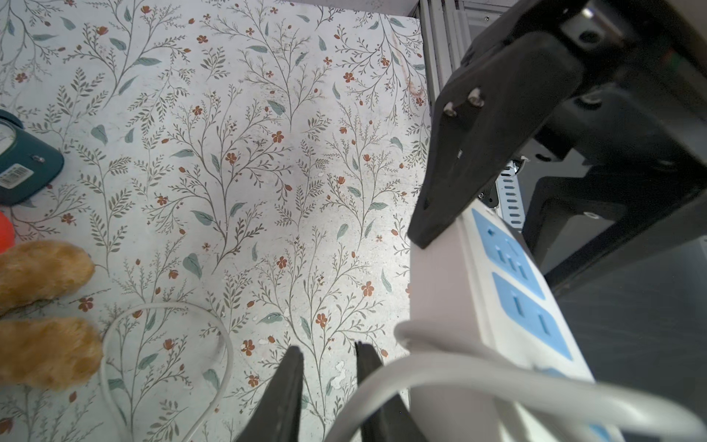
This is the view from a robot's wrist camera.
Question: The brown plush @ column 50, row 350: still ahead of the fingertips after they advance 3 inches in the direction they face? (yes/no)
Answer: yes

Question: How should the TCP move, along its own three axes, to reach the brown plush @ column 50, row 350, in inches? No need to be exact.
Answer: The fingertips will meet the brown plush @ column 50, row 350 after a gripper-frame move of 11 inches to the left, 5 inches down and 4 inches forward.

